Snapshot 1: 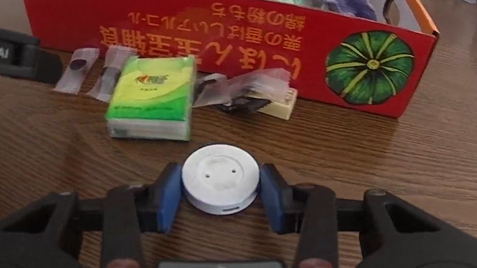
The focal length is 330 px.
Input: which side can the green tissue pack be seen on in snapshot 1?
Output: Left
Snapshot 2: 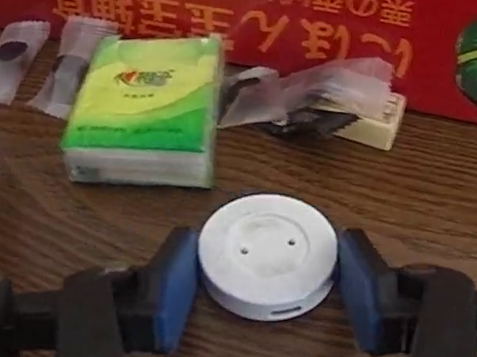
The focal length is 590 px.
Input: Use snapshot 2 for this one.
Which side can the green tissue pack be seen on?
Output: Left
